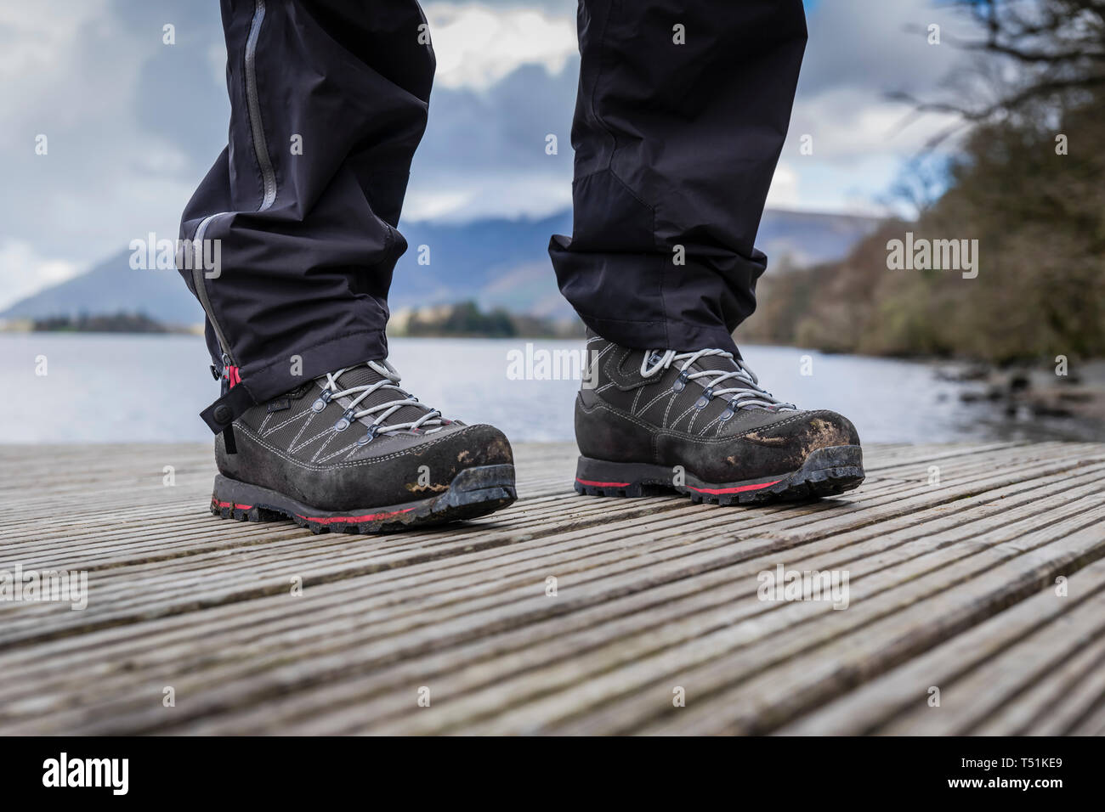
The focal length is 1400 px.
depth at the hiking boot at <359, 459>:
125 centimeters
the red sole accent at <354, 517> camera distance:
125 centimeters
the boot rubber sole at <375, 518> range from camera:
124 centimeters
